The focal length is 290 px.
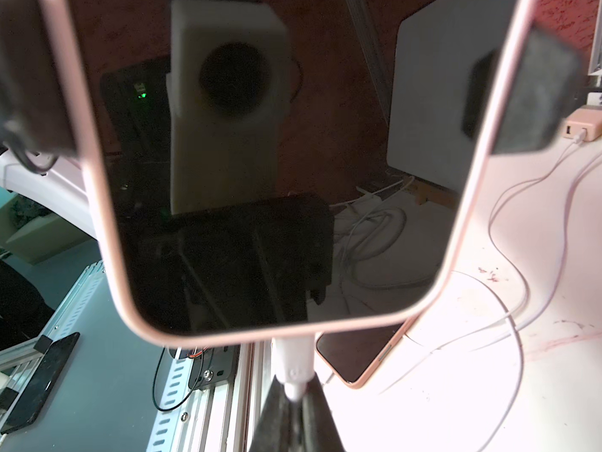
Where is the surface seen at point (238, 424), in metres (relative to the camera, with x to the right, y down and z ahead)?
(-0.073, 0.215, 0.334)

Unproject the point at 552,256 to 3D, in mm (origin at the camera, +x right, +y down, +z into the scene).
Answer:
(275, 31, 325)

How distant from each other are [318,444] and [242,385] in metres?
0.341

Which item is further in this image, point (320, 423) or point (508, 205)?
point (508, 205)

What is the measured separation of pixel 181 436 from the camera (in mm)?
349

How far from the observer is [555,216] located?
1.168 feet

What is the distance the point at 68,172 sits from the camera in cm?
30.3

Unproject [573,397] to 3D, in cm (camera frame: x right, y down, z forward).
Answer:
(22.0, 12.9, 24.0)

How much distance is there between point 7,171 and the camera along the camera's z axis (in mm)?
280

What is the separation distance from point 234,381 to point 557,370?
1.112ft

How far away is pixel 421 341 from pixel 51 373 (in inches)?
25.76

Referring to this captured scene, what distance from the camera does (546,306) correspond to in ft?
0.961

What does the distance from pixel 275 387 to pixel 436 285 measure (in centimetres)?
5.3

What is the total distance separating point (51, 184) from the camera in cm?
29.2

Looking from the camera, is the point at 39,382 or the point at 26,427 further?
the point at 39,382

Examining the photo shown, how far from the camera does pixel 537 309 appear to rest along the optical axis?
0.966 ft

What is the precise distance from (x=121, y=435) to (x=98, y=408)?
0.086 meters

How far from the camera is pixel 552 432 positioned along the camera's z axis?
23.1 centimetres

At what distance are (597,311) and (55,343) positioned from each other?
2.849 feet

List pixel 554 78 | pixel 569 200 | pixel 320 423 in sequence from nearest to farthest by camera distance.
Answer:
pixel 554 78 → pixel 320 423 → pixel 569 200

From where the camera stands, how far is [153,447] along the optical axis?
0.354 metres

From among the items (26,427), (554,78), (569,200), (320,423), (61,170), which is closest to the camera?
(554,78)

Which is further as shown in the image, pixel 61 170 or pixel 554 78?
pixel 61 170
